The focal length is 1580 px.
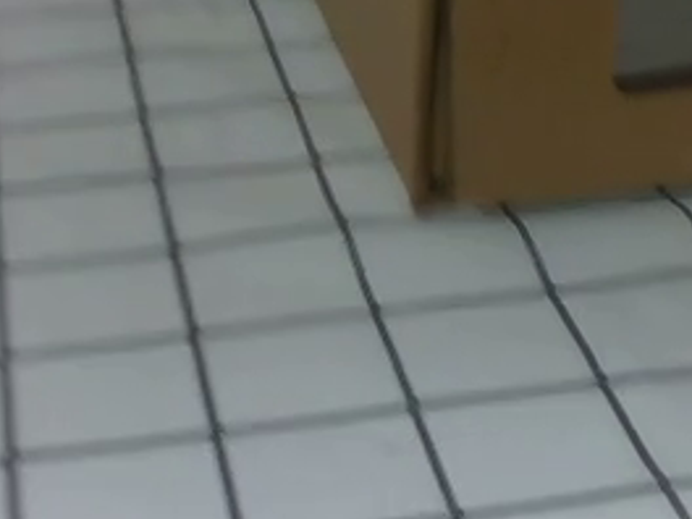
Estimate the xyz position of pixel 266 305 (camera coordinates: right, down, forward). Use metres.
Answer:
(-0.021, 0.012, 0.412)

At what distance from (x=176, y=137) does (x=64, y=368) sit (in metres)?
0.115

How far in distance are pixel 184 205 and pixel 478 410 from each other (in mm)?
118

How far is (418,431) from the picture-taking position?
0.371 metres

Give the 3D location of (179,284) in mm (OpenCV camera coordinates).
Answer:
(-44, 7, 419)

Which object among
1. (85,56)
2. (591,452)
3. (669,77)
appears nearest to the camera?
(591,452)

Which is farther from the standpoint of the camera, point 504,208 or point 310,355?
point 504,208

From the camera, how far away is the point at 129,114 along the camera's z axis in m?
0.495

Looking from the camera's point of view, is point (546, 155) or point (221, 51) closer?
point (546, 155)

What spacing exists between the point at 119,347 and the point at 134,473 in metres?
0.047

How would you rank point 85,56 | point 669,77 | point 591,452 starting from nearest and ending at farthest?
point 591,452 < point 669,77 < point 85,56

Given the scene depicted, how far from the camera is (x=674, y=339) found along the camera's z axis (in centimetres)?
40.2

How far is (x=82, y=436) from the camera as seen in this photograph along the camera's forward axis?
36.9cm

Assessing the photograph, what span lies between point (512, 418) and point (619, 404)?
0.087 feet

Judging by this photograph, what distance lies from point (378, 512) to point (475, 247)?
107 millimetres

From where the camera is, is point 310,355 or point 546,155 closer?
point 310,355

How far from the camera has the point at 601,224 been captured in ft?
1.461

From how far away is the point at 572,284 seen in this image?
1.381 feet

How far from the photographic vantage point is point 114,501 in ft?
1.151

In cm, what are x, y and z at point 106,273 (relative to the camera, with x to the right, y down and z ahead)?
(-6.4, 0.4, 42.3)

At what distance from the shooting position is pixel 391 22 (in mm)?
450

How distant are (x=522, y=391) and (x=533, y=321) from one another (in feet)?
0.094

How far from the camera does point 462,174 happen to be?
1.430 feet
